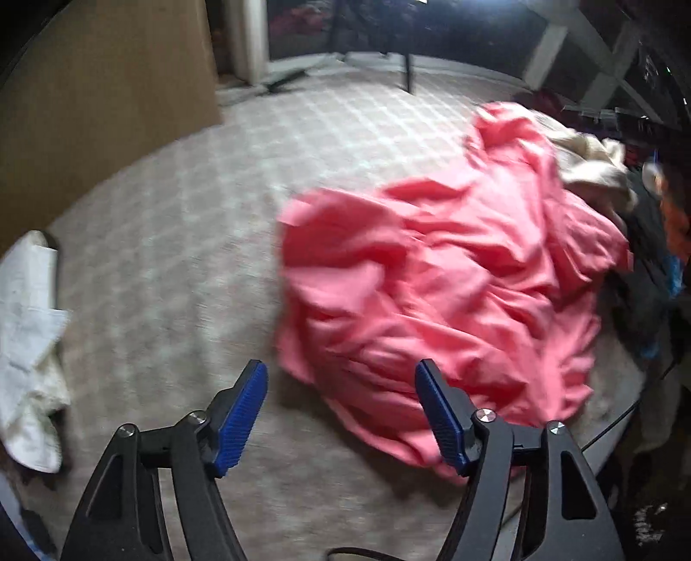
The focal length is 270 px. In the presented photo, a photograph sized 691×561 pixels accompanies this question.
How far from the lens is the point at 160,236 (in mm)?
213

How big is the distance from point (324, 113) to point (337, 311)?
290 millimetres

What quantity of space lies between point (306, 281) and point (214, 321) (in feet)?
0.28

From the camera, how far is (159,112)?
21.7 centimetres

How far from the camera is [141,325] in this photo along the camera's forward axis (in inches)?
7.09

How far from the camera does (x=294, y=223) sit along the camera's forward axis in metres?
0.16

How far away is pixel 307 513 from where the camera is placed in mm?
138

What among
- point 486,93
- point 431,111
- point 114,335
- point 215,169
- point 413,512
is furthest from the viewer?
point 486,93

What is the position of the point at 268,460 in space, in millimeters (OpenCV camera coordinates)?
(-50, 117, 153)

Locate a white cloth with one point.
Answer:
[26, 327]

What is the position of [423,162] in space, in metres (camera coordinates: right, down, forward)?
(0.097, -0.150, 0.271)

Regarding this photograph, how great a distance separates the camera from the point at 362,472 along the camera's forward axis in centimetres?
15.4

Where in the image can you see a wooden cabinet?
(99,99)

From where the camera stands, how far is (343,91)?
1.079 ft

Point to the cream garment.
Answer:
(592, 168)

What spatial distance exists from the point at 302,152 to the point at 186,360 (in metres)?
0.24

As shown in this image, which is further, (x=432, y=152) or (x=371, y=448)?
(x=432, y=152)

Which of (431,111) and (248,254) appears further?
(431,111)

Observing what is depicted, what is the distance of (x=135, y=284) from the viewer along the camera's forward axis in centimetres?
19.3

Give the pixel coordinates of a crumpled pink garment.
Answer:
(445, 276)

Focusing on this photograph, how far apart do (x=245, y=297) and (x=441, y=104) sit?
1.410ft
